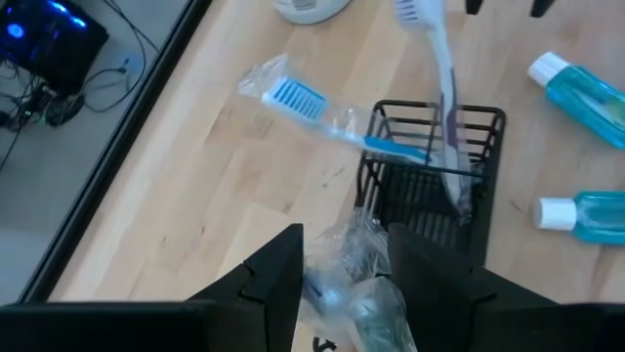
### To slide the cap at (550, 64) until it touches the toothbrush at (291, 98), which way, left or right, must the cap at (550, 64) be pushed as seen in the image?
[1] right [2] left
2

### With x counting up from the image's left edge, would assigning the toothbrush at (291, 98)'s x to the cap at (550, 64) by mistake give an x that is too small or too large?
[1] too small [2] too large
1

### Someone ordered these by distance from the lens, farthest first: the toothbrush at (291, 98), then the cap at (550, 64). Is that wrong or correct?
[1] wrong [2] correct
1

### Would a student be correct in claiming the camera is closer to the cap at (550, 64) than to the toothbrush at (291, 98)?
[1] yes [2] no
2

